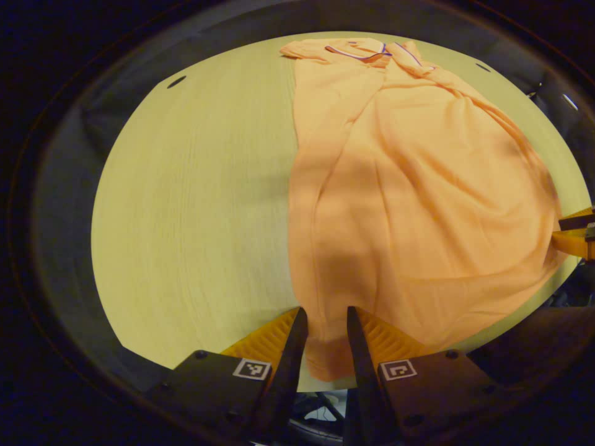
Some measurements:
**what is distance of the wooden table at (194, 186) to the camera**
Approx. 0.182 meters

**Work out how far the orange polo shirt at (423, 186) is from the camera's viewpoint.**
Approx. 0.139 meters

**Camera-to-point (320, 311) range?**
Approx. 0.134 meters

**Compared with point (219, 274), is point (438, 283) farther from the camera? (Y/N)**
N

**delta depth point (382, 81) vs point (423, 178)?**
Approx. 0.034 meters

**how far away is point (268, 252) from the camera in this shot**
Approx. 0.151 meters

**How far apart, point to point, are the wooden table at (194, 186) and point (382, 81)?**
Approx. 0.265 meters

